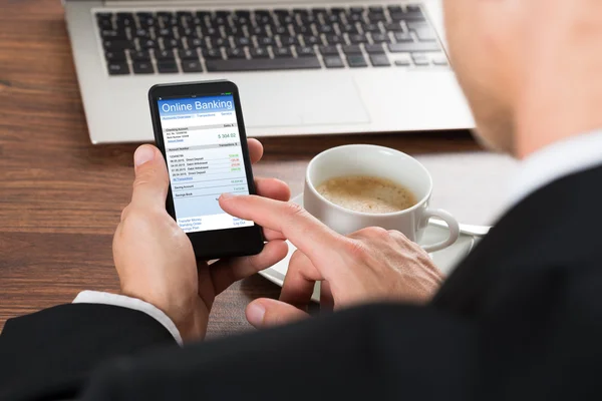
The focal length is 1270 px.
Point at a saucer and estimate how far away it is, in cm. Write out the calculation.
Location: (429, 238)
Opposite edges: (259, 272), (476, 244)
Size in the image = sqrt((476 - 259)^2 + (272 - 244)^2) = 219 px
Actual size ≈ 15.3 cm
Distance = focal length * actual size / size in the image = 1270 * 15.3 / 219 = 88.7 cm
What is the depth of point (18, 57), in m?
1.046
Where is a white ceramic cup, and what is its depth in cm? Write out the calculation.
Location: (375, 168)
Opposite edges: (307, 168), (458, 225)
Size in the image = sqrt((458 - 307)^2 + (225 - 168)^2) = 161 px
Actual size ≈ 11.2 cm
Distance = focal length * actual size / size in the image = 1270 * 11.2 / 161 = 88.3 cm
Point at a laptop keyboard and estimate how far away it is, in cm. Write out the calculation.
Location: (267, 38)
Opposite edges: (101, 41), (435, 38)
Size in the image = sqrt((435 - 101)^2 + (41 - 38)^2) = 334 px
Actual size ≈ 28.0 cm
Distance = focal length * actual size / size in the image = 1270 * 28.0 / 334 = 106.5 cm
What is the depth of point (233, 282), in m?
0.856
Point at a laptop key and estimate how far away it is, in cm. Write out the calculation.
Location: (263, 64)
Opposite edges: (207, 66), (319, 62)
Size in the image = sqrt((319 - 207)^2 + (66 - 62)^2) = 112 px
Actual size ≈ 9.2 cm
Distance = focal length * actual size / size in the image = 1270 * 9.2 / 112 = 104.3 cm
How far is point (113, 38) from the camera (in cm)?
103.6
